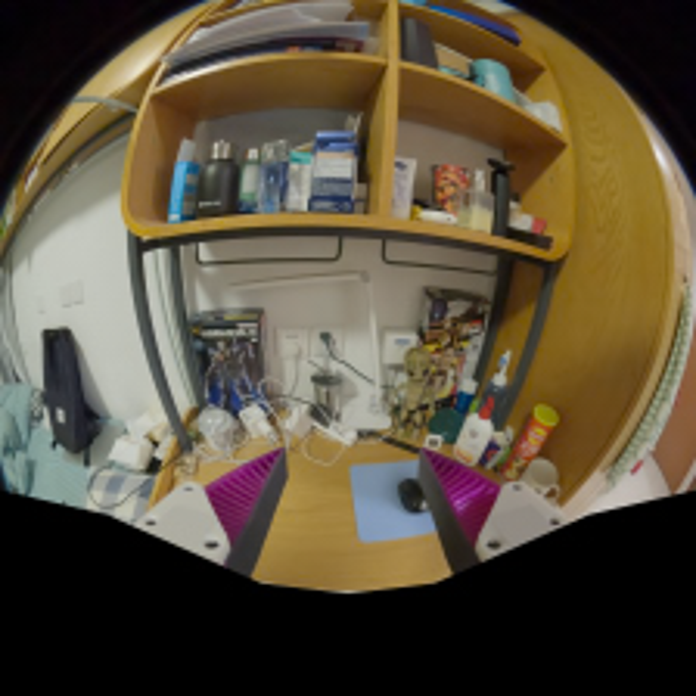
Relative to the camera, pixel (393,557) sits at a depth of 40.1cm.
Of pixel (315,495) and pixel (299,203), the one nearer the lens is pixel (299,203).
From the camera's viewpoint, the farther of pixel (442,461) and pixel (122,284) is pixel (122,284).
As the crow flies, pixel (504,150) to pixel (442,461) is 82.4cm.
